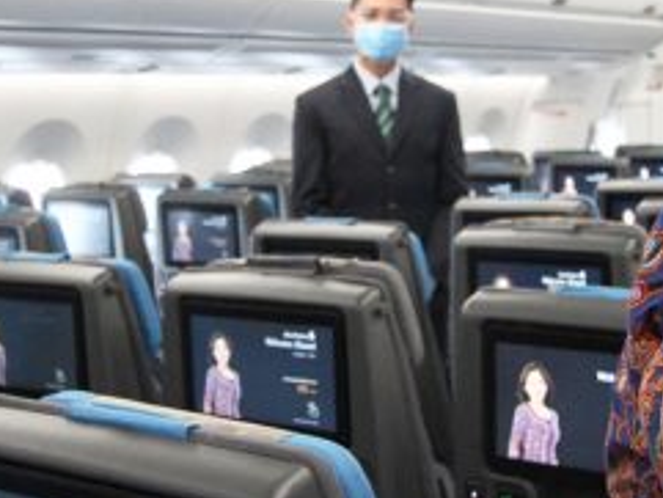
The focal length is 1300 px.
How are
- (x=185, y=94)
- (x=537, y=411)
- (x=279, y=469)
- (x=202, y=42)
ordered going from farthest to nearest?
(x=185, y=94), (x=202, y=42), (x=537, y=411), (x=279, y=469)

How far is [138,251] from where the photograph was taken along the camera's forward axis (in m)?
6.75

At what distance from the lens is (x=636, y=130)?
52.0ft

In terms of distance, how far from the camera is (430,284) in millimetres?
4407

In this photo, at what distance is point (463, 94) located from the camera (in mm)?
14449

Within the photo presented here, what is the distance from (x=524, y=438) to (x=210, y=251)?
383cm

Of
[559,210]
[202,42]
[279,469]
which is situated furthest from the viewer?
[202,42]

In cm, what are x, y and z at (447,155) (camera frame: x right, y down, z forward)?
(46, -37, 515)

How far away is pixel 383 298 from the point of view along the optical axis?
259 centimetres

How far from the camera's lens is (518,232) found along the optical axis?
11.9ft

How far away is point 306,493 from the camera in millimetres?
1400

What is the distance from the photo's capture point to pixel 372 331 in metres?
2.59

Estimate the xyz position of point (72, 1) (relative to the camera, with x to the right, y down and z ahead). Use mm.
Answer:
(-1412, -1354, 7113)

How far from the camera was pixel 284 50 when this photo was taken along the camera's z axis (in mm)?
9724

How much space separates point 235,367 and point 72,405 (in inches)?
50.5

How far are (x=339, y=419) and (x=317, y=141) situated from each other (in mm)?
2574

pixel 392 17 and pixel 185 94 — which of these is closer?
pixel 392 17

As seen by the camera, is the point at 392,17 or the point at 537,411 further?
the point at 392,17

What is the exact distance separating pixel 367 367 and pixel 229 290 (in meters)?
0.42

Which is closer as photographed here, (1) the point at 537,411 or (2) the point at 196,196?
(1) the point at 537,411

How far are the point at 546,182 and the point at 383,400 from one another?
28.1 feet

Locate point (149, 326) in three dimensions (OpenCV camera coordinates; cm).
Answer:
(-49, 21, 352)

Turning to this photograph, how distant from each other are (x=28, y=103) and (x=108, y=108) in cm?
81
